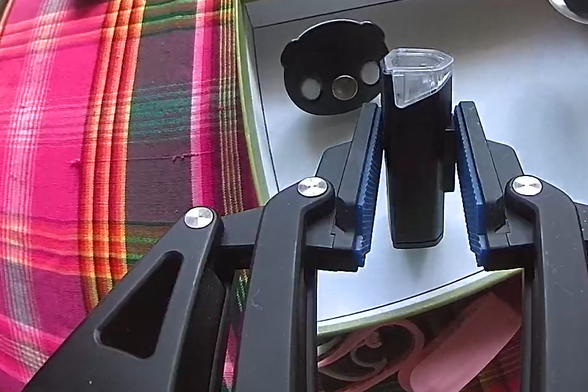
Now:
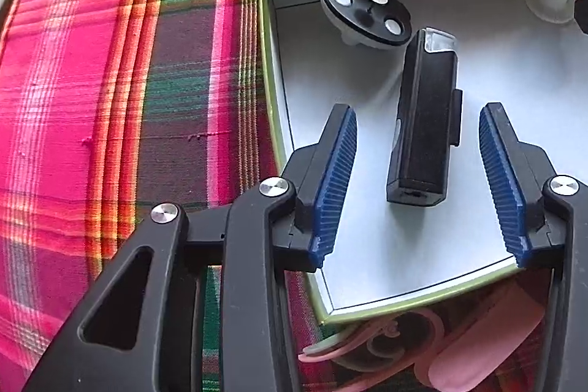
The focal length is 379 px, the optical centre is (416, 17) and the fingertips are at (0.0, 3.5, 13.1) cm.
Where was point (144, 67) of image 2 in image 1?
[128, 89]
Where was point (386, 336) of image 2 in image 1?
[368, 346]
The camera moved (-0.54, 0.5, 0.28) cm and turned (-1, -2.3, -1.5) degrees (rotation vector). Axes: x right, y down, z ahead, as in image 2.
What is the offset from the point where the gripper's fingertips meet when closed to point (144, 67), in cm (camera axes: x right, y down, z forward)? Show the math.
Match in image 1: (128, 89)
Lens distortion: too large to triangulate
Depth ~ 15.5 cm
Right of the camera ~ -13.8 cm
Down from the camera ~ 2.5 cm
From the fingertips = (right, down, depth) - fingertips = (-13.8, 2.5, 15.5) - (0.0, 3.5, 13.1) = (-13.8, -1.0, 2.4) cm
Between the fingers? no
